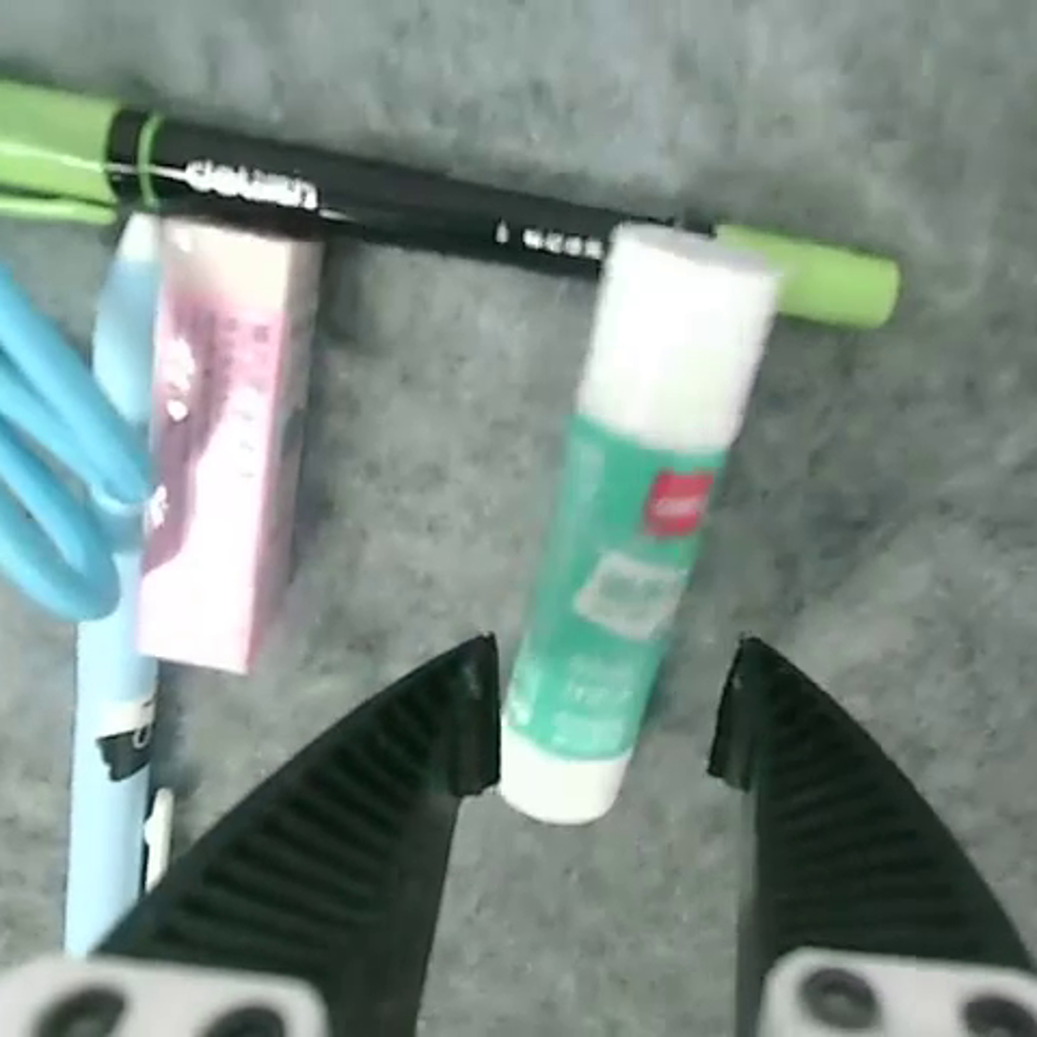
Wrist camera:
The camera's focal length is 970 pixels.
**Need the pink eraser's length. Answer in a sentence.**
The longest measurement of the pink eraser is around 6.5 cm.

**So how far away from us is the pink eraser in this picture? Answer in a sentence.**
The pink eraser has a depth from the camera of 13.8 cm.

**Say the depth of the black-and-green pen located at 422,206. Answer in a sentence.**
The range from the camera to the black-and-green pen located at 422,206 is 13.2 cm.

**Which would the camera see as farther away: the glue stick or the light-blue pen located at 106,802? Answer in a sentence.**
Of the glue stick and the light-blue pen located at 106,802, the more distant from the viewpoint is the light-blue pen.

